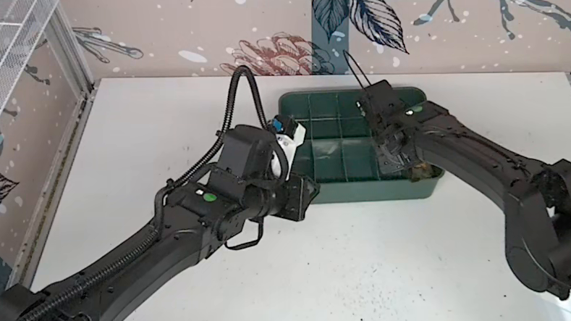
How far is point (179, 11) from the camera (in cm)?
112.3
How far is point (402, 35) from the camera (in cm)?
119.4
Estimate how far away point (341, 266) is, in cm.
93.5
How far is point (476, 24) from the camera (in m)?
1.169
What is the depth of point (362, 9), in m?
1.135
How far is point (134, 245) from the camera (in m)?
0.531
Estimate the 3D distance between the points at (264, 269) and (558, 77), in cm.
80.9
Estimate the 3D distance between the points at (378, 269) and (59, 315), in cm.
59.9
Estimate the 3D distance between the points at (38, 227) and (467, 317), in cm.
82.7
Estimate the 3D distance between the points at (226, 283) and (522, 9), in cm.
82.6
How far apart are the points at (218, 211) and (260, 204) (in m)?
0.106
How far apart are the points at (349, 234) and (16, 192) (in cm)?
64.1
